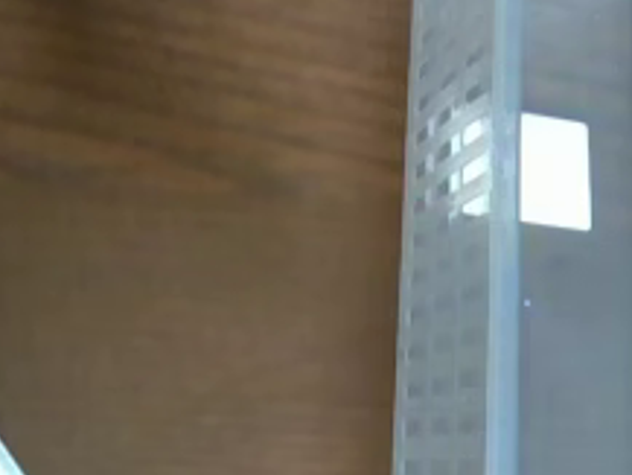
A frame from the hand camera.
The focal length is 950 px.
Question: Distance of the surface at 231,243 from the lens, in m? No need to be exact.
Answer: 0.35m.

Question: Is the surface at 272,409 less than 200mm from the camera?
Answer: No.

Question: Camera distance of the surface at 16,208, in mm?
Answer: 319mm.

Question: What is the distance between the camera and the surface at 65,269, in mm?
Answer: 321mm.

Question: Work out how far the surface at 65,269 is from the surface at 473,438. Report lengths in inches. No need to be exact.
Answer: 6in.

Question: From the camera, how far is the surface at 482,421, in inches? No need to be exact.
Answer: 11in.

